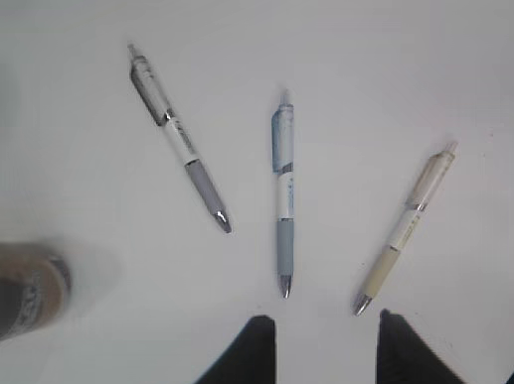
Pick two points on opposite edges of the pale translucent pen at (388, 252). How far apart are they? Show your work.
Physical size ~ 14.4 cm
Edges: (355, 312), (449, 144)
Size in the image = sqrt((449 - 355)**2 + (312 - 144)**2) = 193 px
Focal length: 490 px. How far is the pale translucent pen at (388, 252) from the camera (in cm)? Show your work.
Distance = focal length * physical size / size in the image = 490 * 14.4 / 193 = 36.6 cm
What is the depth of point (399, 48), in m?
0.37
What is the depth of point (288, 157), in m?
0.35
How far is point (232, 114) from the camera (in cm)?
35.5
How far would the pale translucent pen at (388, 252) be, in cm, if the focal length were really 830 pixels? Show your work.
Distance = focal length * physical size / size in the image = 830 * 14.4 / 193 = 61.9 cm
